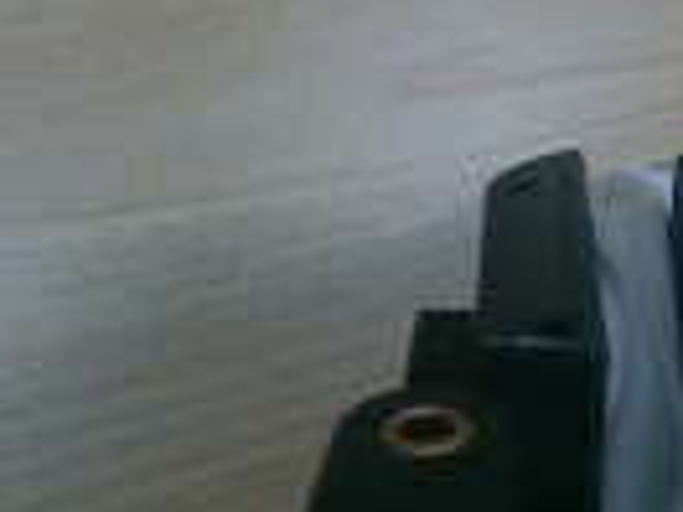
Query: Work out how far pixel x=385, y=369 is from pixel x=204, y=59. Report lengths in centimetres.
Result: around 5.0 centimetres
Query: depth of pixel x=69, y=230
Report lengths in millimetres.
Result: around 145 millimetres
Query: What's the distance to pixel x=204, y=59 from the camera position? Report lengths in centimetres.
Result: around 15.8 centimetres
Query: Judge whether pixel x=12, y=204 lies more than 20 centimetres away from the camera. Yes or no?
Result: no
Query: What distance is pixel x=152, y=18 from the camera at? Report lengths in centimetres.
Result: around 15.9 centimetres
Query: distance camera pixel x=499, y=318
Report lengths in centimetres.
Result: around 8.1 centimetres
